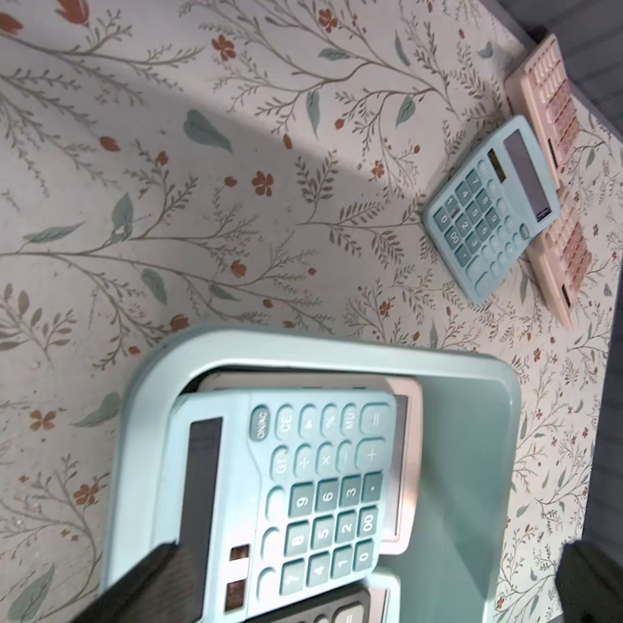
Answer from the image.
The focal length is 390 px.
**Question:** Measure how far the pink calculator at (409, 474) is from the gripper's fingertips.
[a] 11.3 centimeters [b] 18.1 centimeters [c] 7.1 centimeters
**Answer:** [b] 18.1 centimeters

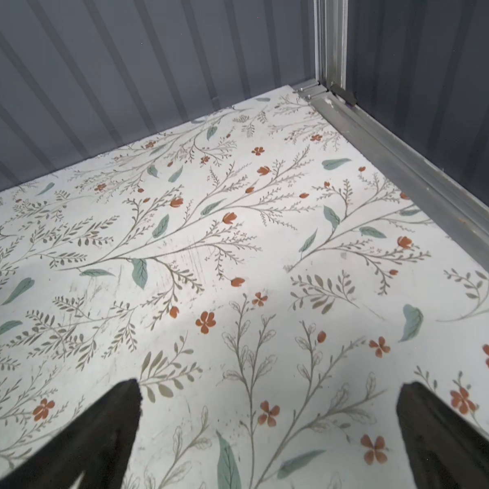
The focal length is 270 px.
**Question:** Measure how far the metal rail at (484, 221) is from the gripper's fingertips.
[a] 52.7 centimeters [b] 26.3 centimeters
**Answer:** [b] 26.3 centimeters

